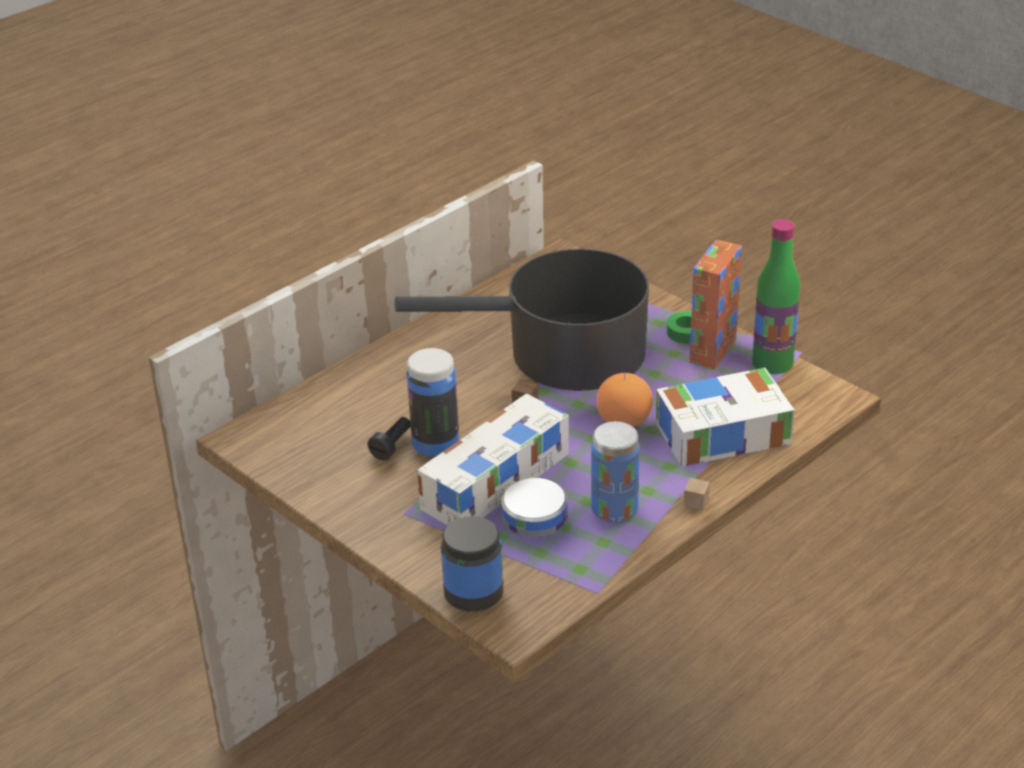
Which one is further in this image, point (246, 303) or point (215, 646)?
point (246, 303)

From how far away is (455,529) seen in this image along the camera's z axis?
6.869 feet

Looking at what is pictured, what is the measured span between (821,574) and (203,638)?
1.122 m

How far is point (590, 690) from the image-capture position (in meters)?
2.912

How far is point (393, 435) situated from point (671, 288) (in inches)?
64.33

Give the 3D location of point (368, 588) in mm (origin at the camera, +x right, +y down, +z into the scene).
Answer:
(-240, 342, 2917)

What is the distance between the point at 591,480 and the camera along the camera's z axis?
223.1 centimetres

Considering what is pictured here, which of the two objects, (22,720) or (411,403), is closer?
(411,403)

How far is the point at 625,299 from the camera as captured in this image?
257.6cm

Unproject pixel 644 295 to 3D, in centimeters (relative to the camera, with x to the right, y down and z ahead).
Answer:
(19.1, -12.8, 251.3)

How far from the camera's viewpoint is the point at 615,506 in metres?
2.222

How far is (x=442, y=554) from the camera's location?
2088 mm

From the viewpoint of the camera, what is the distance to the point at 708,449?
232.7cm

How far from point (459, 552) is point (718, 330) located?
23.95 inches

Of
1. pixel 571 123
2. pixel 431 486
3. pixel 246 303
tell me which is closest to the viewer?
pixel 431 486

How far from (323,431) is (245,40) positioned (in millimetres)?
2818

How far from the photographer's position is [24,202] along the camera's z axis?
4.272 m

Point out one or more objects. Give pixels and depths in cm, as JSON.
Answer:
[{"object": "box", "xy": [724, 417], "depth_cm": 232.0}]
